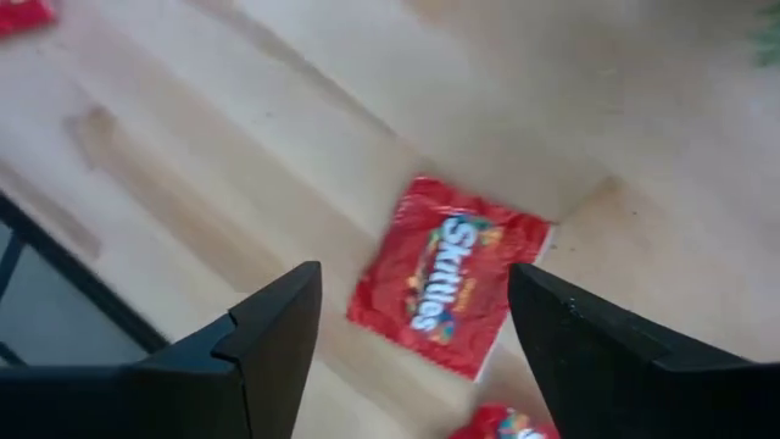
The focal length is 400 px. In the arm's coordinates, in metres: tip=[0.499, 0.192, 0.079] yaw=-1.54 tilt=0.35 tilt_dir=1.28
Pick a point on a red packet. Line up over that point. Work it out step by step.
Red packet: pixel (450, 274)
Spot straight below the gripper: (465, 222)
Gap right in the image: about -0.006 m
Gap up in the image: about -0.025 m
Image right, in the arm's axes = (cos(yaw), sin(yaw)) = (cos(-1.54), sin(-1.54)) = (0.031, -1.000)
Image up, in the arm's axes = (-sin(yaw), cos(yaw)) = (1.000, 0.031)
Move = gap right * image right + gap up * image up = -0.006 * (0.031, -1.000) + (-0.025) * (1.000, 0.031) = (-0.025, 0.005) m
Goal = tip + move = (0.499, 0.192) + (-0.025, 0.005) = (0.474, 0.197) m
Distance to move = sqrt((-0.025)^2 + 0.005^2) = 0.025 m
Already lined up (within 0.02 m)? 0.025 >= 0.02, so no
